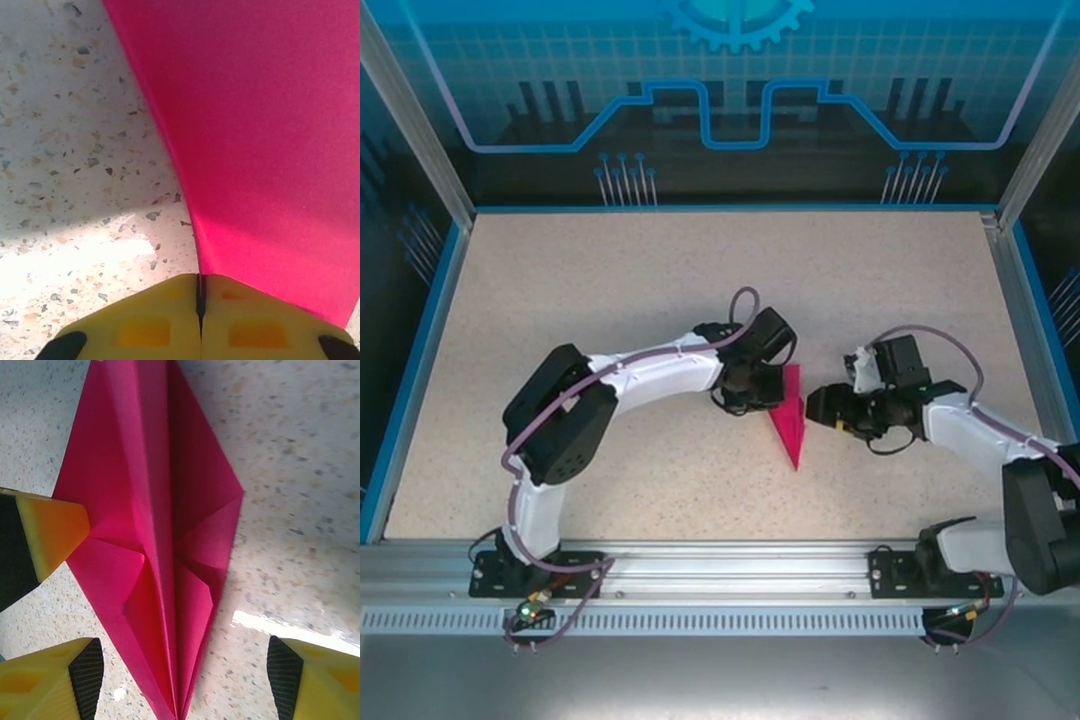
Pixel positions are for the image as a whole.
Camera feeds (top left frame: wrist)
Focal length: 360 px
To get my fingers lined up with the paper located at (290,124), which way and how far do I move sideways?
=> Right: 2.3cm
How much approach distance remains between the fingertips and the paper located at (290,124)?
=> ~2.4cm
